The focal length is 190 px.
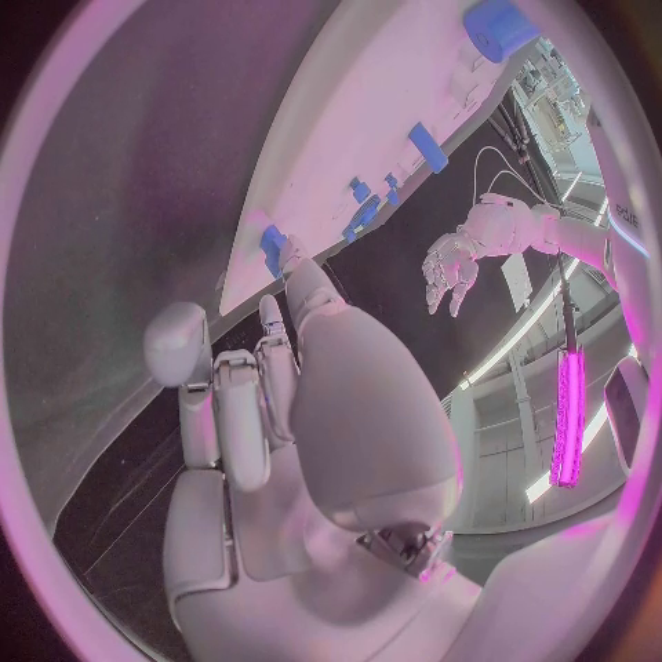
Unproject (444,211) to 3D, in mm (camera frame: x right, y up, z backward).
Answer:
(592, 471, -732)

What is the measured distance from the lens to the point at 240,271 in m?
0.135

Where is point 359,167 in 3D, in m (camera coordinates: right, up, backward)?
(0.026, 0.098, -0.118)

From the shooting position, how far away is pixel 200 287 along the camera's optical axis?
0.357ft

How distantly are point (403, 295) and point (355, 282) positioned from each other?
29.2cm

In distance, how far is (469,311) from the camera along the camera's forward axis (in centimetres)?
94.7

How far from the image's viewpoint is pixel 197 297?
0.377 feet

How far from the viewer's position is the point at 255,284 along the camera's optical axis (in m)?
0.187

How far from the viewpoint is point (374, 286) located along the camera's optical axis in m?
1.039

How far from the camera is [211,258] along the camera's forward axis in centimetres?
9.8

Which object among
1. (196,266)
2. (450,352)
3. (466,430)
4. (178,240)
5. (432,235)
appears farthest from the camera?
(466,430)

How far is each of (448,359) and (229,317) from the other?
1.236 meters

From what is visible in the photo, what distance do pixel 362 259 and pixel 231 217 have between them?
3.317 ft

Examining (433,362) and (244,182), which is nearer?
(244,182)

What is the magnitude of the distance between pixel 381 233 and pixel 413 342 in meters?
0.550

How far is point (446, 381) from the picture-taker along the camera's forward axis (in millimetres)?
1060

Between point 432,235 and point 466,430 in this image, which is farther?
point 466,430

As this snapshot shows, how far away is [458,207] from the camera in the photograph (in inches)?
27.70

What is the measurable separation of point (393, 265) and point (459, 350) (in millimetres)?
621

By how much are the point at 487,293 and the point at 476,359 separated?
35.6cm

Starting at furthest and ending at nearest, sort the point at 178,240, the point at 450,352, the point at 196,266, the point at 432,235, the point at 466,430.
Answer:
the point at 466,430, the point at 450,352, the point at 432,235, the point at 196,266, the point at 178,240

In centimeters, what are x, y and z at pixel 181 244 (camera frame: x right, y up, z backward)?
(-6.9, 3.3, -6.9)

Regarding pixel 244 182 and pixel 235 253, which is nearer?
pixel 244 182
